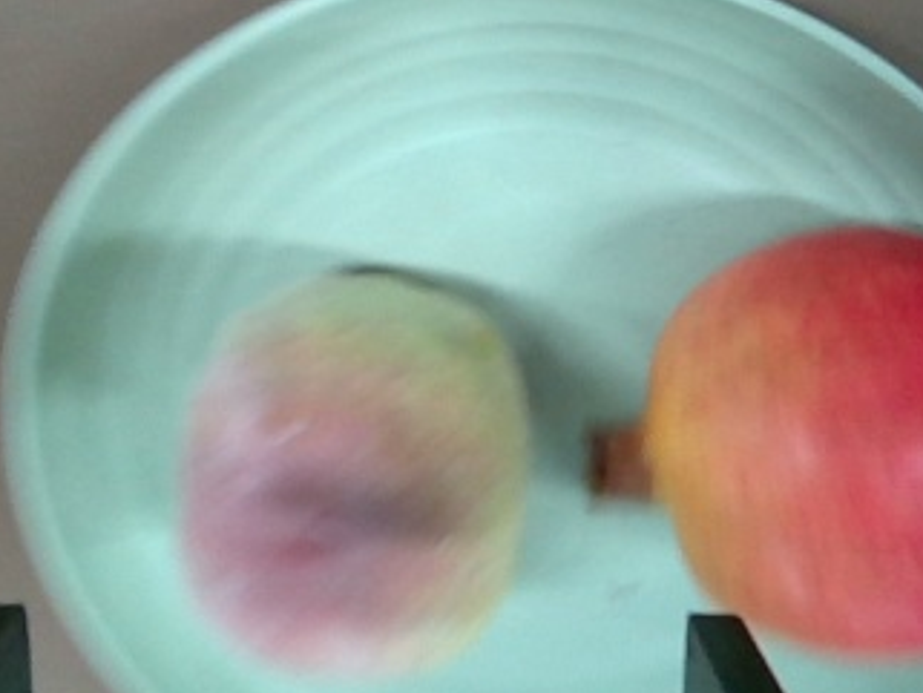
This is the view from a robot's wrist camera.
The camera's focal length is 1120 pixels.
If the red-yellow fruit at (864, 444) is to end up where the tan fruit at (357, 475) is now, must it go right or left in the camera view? Left.
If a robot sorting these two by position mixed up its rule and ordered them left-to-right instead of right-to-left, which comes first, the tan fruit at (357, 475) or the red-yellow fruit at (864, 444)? The tan fruit.
